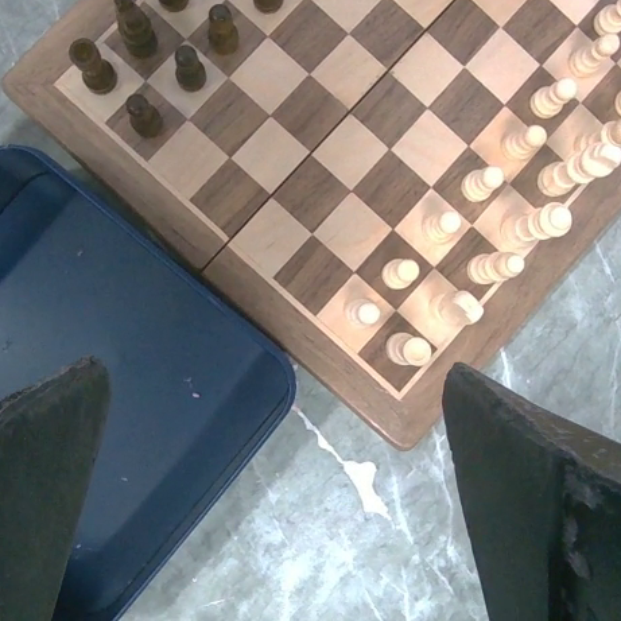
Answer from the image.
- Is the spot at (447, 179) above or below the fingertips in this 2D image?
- above
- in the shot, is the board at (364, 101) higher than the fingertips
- yes
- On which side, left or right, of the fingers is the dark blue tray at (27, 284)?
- left
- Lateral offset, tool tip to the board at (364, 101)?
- right: 1.6 inches
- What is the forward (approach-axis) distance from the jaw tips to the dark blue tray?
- 4.9 inches
